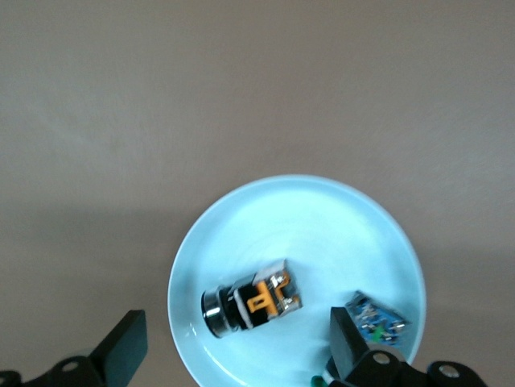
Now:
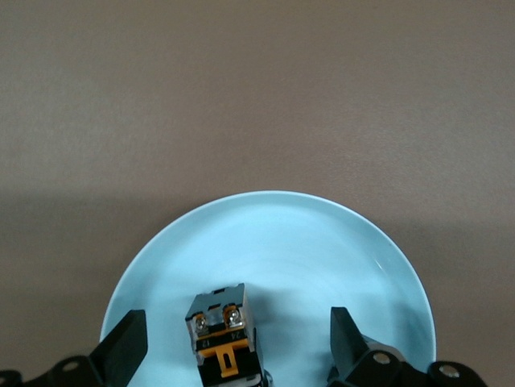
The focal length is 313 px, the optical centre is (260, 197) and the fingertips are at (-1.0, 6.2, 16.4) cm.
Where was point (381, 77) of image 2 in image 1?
[384, 85]
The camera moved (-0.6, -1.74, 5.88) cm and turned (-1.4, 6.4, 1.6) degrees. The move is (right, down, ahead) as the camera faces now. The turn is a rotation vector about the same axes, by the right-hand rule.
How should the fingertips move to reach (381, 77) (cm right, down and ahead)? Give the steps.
Match in image 1: (384, 85)
Lens distortion: small
Without the rotation = (384, 85) rotated by (1.4, -6.4, -1.6) degrees = (343, 78)
Parallax in x = 343 - 381 = -38 px
Pixels from centre = 343 - 260 = 83 px
Depth = (focal length * move right - pixels from centre * move ahead) / parallax = (313 * (-0.6) - 83 * 5.88) / (-38) = (-187.8 - 488.04) / (-38) = -675.84 / (-38) = 17.8 cm
Right of the camera = (x - centre x) * depth / focal length = (381 - 260) * 17.8 / 313 = 6.9 cm
Down from the camera = (y - centre y) * depth / focal length = (77 - 197) * 17.8 / 313 = -6.8 cm
Offset = (right, down, depth) - fingertips = (6.9, -6.8, 17.8) - (-1.0, 6.2, 16.4) = (7.9, -13.0, 1.4) cm
Between the fingers? no
